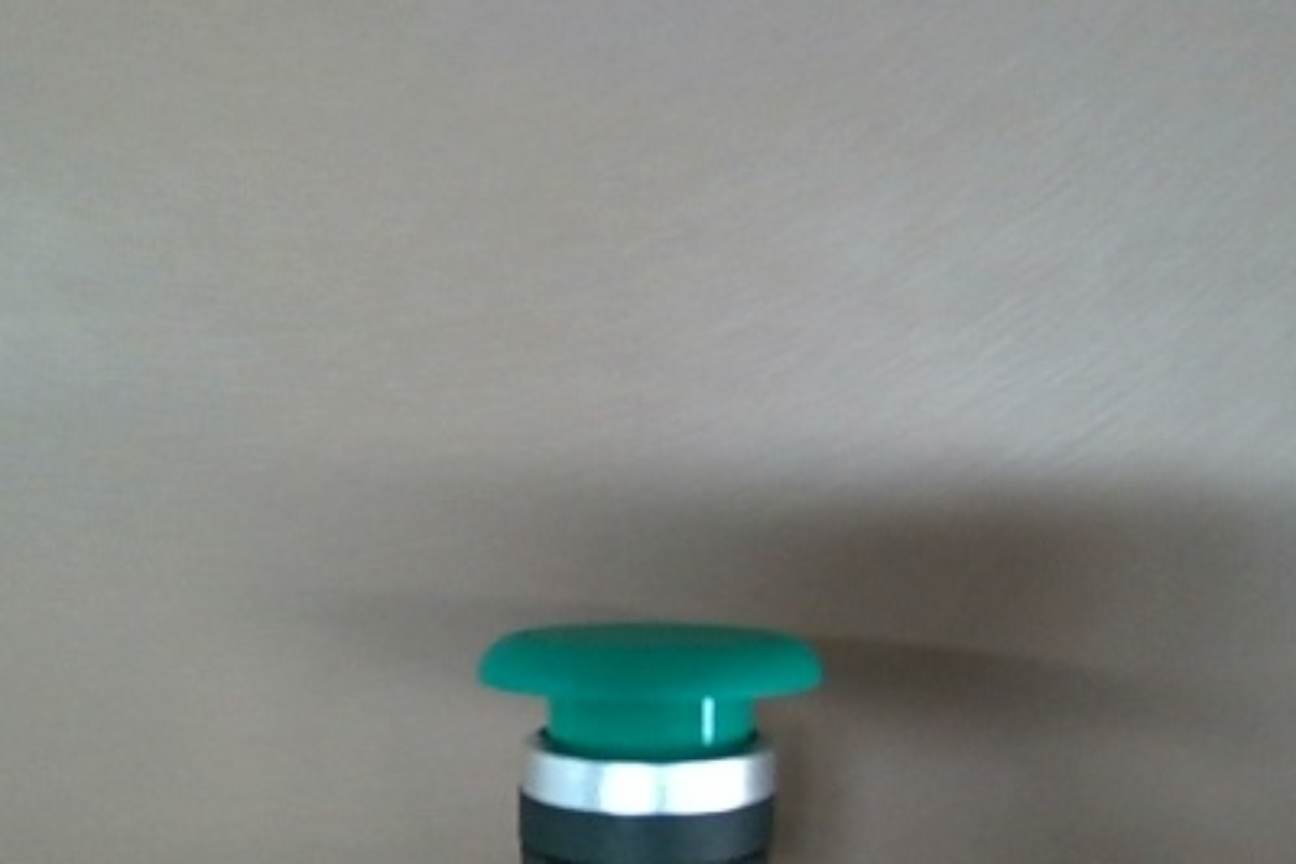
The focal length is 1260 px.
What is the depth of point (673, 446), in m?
0.17
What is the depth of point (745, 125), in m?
0.16
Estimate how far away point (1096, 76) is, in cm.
15.5
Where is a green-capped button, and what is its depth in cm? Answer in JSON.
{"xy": [638, 690], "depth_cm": 13.8}
